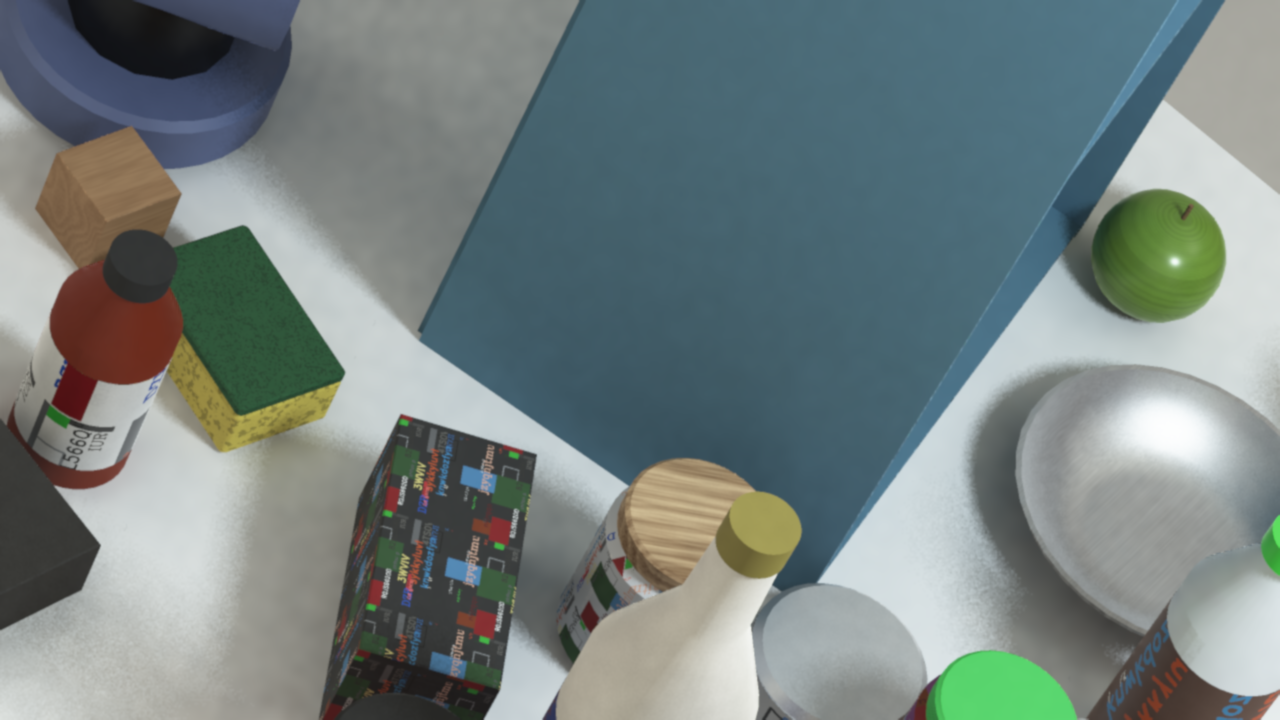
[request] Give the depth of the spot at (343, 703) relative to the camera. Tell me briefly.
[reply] Maybe 2.37 metres.
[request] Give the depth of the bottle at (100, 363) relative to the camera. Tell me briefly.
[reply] Maybe 2.35 metres.
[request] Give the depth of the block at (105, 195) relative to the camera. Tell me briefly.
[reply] Maybe 2.47 metres.
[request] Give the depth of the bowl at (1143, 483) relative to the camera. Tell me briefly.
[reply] Maybe 2.63 metres.
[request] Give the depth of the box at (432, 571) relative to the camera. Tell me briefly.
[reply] Maybe 2.37 metres.
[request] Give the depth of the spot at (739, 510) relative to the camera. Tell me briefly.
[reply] Maybe 2.14 metres.
